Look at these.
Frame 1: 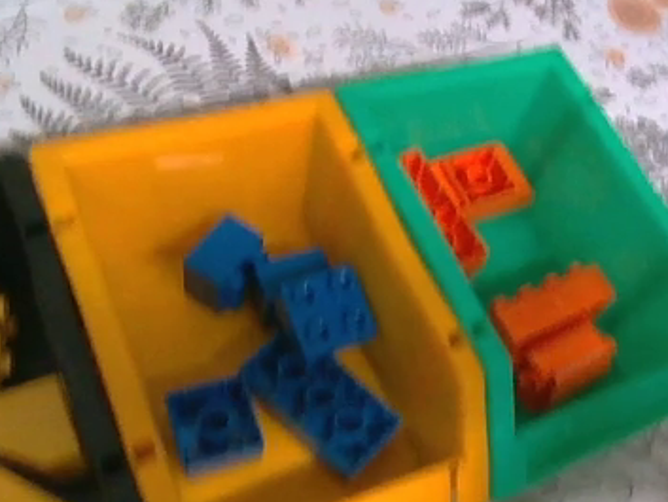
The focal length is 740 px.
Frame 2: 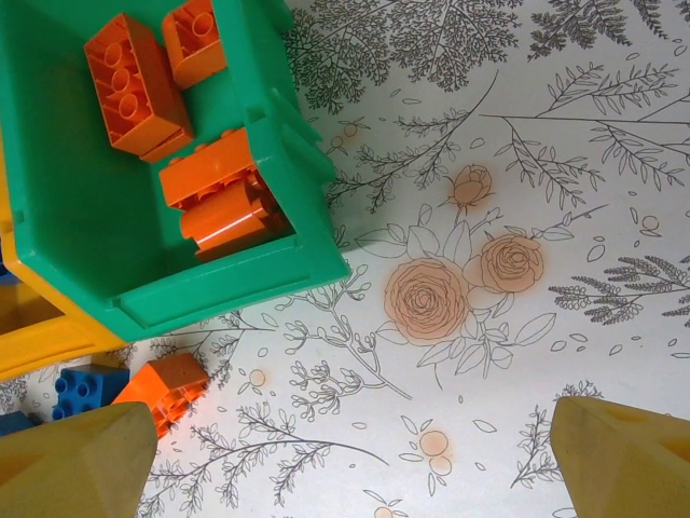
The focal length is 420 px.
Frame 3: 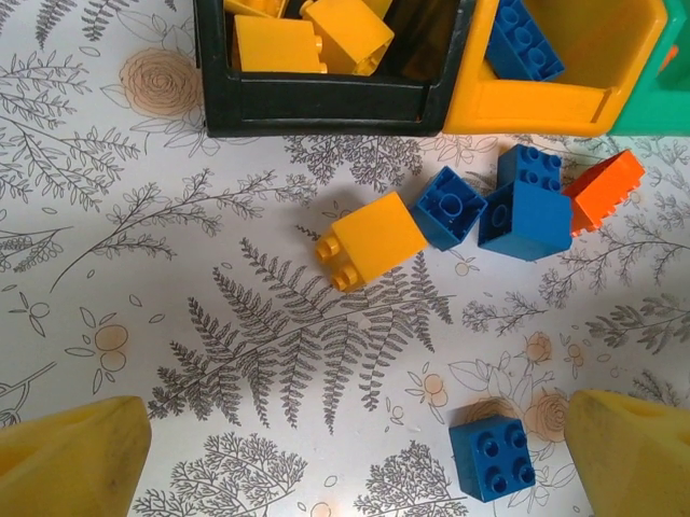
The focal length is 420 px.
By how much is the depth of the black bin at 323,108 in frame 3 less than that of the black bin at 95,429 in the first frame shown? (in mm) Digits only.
40
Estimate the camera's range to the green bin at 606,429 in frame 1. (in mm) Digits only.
302
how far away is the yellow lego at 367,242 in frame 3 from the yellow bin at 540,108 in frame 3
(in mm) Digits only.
133
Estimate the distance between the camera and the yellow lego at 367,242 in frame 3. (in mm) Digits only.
193
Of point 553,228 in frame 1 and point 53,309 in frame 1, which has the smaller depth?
point 53,309 in frame 1
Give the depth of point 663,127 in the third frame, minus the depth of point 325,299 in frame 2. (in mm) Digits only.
63
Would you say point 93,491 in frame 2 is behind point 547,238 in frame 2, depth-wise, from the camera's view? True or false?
false
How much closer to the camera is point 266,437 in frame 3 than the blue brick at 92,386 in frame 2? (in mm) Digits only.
37
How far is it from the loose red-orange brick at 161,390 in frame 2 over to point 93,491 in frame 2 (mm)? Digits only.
138
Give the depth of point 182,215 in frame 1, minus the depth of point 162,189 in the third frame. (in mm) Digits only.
132
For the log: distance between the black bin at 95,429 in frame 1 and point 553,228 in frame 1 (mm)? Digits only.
251
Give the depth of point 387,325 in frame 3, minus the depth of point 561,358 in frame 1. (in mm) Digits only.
-99
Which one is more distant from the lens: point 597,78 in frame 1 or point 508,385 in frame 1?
point 597,78 in frame 1
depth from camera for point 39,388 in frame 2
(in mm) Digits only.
267
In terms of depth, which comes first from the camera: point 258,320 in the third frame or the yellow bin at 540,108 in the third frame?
point 258,320 in the third frame
